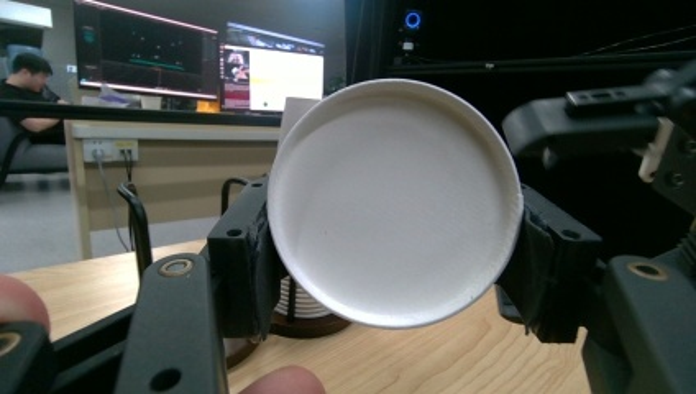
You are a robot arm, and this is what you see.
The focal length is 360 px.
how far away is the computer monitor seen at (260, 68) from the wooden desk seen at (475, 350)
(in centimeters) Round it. Around 197 centimetres, point to point.
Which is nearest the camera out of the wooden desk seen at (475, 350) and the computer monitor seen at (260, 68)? The wooden desk is the nearer one.
